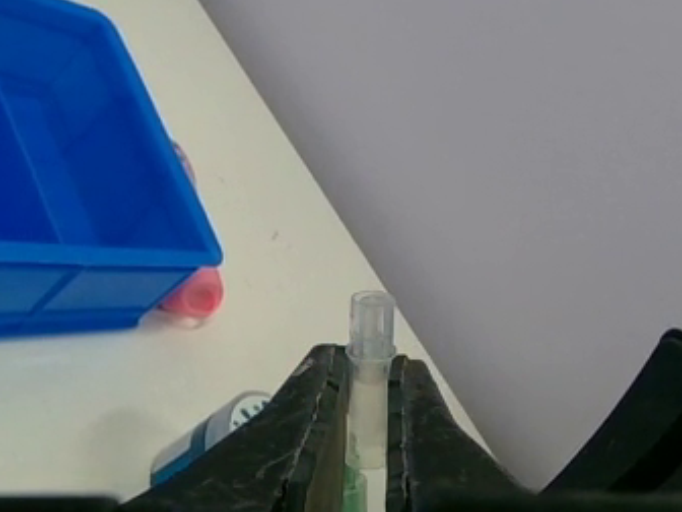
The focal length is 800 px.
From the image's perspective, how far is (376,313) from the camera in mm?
144

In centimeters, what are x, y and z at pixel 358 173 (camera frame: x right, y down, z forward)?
(1.9, -8.5, 83.6)

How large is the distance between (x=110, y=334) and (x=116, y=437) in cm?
7.1

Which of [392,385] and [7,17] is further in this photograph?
[7,17]

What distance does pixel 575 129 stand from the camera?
725mm

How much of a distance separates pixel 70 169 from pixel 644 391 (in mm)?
440

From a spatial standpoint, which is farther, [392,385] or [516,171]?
[516,171]

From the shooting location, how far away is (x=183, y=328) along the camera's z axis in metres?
0.549

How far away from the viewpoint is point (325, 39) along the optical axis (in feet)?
2.738

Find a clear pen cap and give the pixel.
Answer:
[370, 338]

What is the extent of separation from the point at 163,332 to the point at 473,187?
0.368 m

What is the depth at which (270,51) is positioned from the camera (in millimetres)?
869

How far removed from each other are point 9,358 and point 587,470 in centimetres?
33.5

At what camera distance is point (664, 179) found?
69.3 cm

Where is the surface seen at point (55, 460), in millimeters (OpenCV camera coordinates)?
(-147, 106, 419)

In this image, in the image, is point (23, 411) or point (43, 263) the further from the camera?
point (23, 411)

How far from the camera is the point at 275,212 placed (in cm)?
72.4

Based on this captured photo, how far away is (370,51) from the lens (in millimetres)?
813
